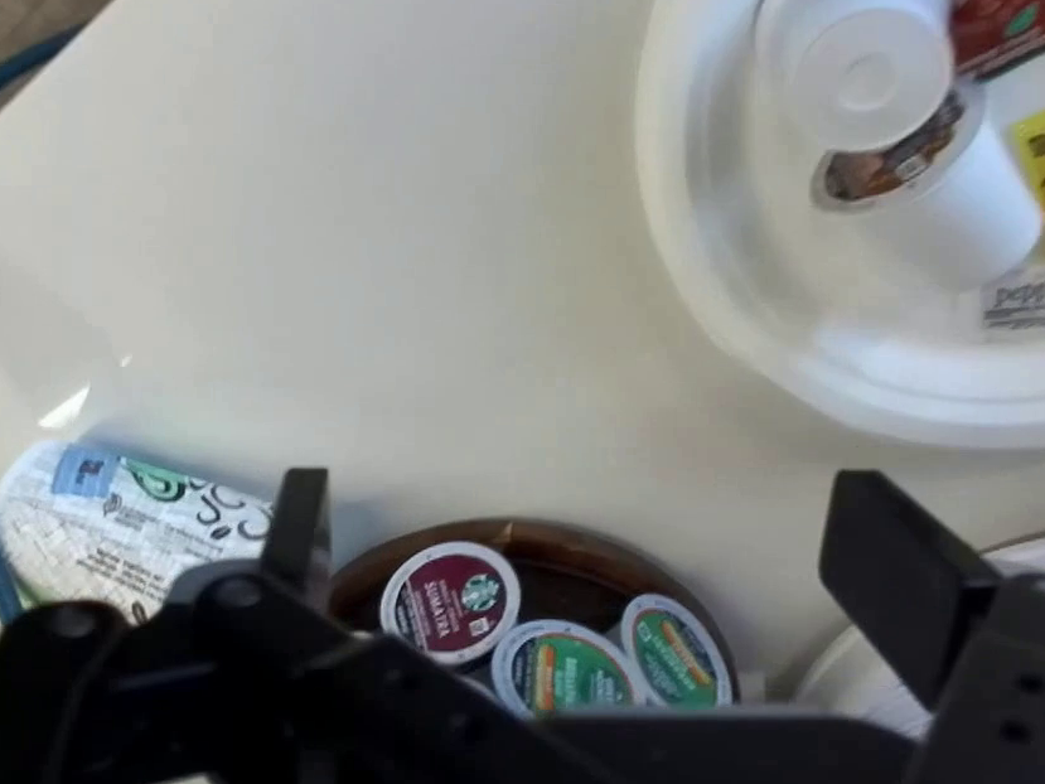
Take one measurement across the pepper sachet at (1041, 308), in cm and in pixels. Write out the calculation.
Physical span ≈ 2.3 cm
Edge pixels: (1040, 265), (1043, 336)
Span in pixels = sqrt((1043 - 1040)^2 + (336 - 265)^2) = 71 px
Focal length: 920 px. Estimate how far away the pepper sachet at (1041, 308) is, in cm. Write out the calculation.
Distance from the camera = focal length * physical span / span in pixels = 920 * 2.3 / 71 = 29.8 cm
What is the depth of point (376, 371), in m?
0.35
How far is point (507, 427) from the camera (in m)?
0.35
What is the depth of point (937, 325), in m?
0.30
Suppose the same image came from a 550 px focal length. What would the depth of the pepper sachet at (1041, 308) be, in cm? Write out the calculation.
Distance from the camera = focal length * physical span / span in pixels = 550 * 2.3 / 71 = 17.8 cm
